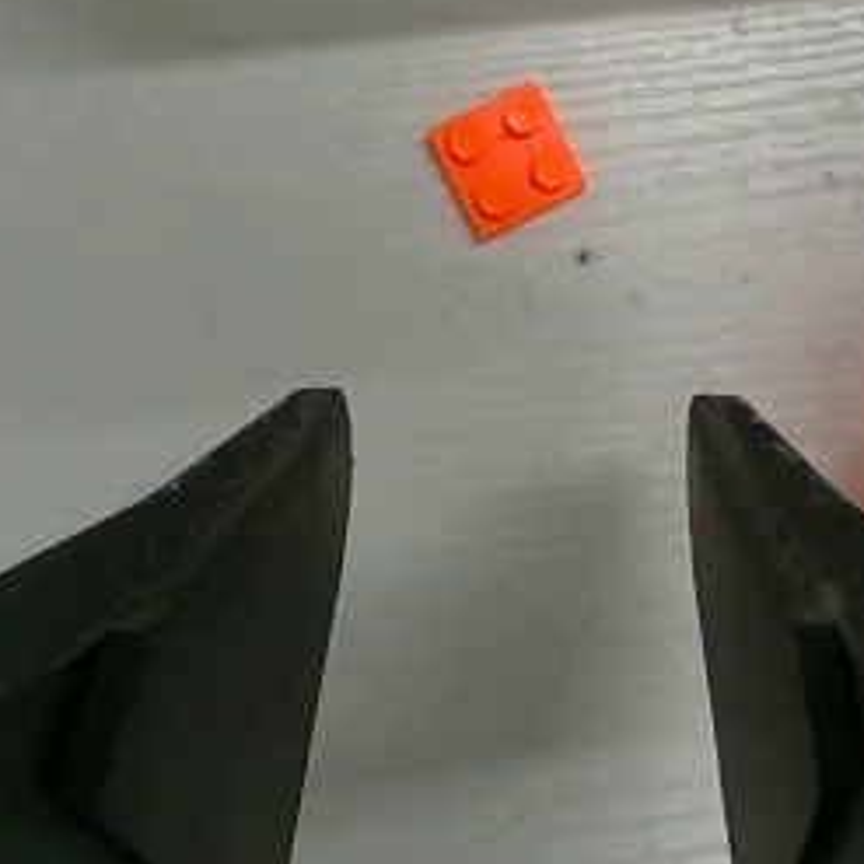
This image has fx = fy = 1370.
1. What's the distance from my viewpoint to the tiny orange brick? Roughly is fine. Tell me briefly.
Roughly 179mm.
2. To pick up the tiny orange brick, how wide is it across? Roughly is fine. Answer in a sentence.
I'd estimate 17mm.
